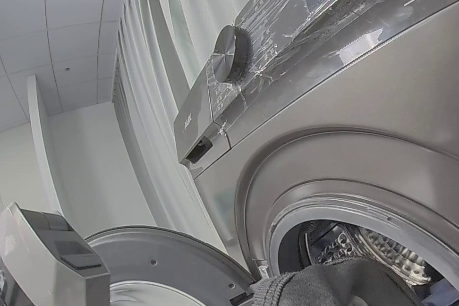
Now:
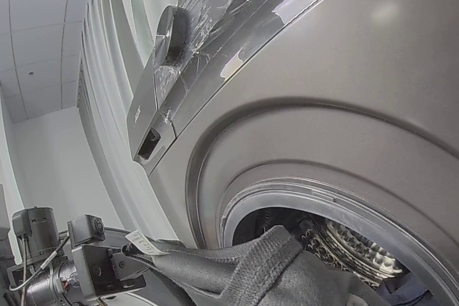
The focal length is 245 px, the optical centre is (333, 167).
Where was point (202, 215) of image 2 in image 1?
[249, 220]
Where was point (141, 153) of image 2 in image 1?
[189, 157]
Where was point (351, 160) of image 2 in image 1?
[405, 184]
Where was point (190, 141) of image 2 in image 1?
[245, 153]
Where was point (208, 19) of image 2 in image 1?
[272, 44]
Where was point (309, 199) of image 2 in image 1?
[362, 215]
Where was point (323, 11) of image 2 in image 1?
[389, 51]
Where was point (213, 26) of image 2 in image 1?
[278, 52]
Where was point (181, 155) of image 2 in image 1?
[234, 165]
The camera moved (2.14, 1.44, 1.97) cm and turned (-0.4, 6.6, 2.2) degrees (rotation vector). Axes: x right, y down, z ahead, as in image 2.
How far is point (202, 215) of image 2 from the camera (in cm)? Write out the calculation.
In image 1: (249, 220)
Lens distortion: too large to triangulate
Depth ≈ 31.9 cm
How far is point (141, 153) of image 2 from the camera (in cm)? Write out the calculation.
In image 1: (189, 157)
Lens distortion: too large to triangulate
Depth ≈ 33.6 cm
